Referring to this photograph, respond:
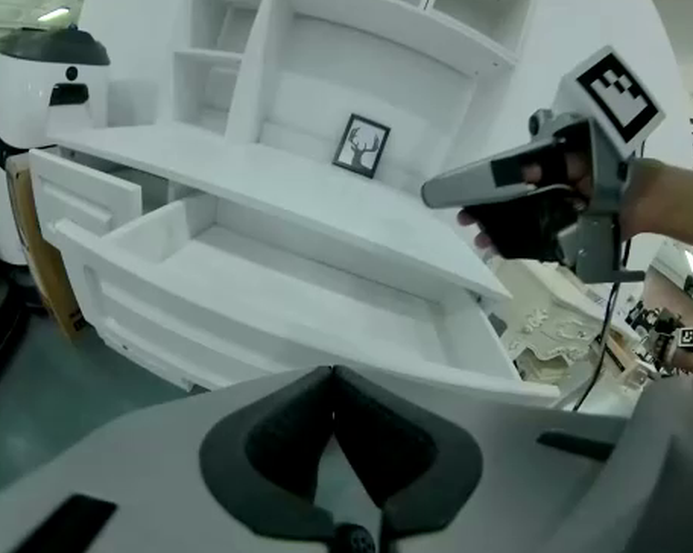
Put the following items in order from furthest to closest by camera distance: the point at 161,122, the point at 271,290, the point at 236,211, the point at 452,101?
the point at 452,101
the point at 161,122
the point at 236,211
the point at 271,290

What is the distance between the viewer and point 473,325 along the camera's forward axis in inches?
15.09

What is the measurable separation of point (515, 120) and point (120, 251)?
0.95m

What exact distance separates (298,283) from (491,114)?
738 mm

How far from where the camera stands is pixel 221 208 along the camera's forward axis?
16.61 inches

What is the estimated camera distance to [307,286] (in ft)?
1.31

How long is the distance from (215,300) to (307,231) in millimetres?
298

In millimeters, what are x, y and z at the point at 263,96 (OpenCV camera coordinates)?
(-283, -623, 629)

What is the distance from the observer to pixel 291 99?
69.1cm

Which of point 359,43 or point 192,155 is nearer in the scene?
point 192,155

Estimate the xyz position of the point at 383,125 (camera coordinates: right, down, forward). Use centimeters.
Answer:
(14.3, -55.3, 73.7)

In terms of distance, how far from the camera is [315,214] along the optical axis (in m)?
0.33

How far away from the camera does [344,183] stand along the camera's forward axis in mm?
600

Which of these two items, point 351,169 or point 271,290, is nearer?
point 271,290

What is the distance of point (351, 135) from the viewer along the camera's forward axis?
73.6cm

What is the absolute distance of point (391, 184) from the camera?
0.85 metres

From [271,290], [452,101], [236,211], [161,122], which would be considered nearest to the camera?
[271,290]

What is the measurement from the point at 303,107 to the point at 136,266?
83.4cm

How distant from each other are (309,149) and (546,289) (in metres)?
0.97

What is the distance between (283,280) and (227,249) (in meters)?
0.12

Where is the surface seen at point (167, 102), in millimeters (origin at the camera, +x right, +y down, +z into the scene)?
(-588, -567, 507)

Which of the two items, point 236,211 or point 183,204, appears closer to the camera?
point 183,204

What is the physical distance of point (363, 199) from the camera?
52.3cm
